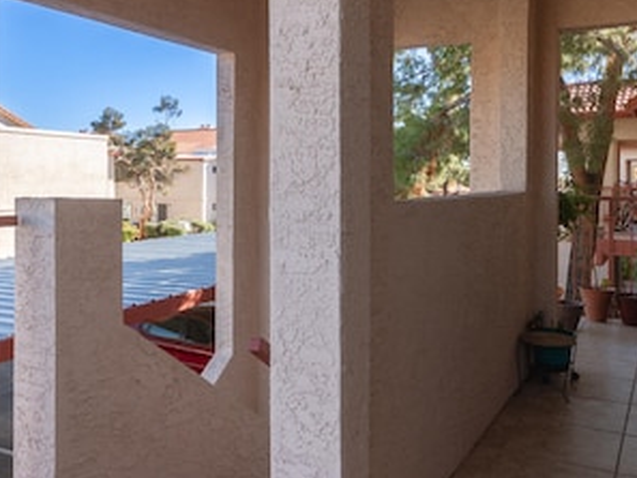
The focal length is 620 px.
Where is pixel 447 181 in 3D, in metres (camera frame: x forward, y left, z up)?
(9.05, -1.88, 0.89)

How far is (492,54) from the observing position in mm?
5007

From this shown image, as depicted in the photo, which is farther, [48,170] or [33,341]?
[48,170]

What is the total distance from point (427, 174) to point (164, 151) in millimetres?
20987

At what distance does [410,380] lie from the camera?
263cm

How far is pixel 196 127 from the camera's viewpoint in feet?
111

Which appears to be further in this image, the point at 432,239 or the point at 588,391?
the point at 588,391

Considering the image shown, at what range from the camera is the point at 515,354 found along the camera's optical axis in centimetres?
432

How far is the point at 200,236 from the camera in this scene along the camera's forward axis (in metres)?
11.5

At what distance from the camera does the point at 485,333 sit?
3.62 meters

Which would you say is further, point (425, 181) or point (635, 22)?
point (425, 181)

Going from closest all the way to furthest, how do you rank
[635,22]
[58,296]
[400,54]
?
[58,296]
[635,22]
[400,54]

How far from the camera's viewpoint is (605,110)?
816 centimetres

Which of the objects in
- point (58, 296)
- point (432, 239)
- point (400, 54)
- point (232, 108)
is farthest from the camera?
point (400, 54)

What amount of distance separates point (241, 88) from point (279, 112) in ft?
12.4

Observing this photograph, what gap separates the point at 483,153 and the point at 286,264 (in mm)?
3663

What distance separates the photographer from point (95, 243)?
235 centimetres

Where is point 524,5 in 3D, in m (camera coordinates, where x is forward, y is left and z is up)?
(4.11, -1.41, 1.62)

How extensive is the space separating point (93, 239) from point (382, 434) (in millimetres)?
1303

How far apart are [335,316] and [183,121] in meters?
27.5

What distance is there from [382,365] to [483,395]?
1560 millimetres

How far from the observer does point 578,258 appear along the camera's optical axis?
7.55m

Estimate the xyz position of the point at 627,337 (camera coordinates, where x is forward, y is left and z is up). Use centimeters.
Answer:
(584, -280, -86)
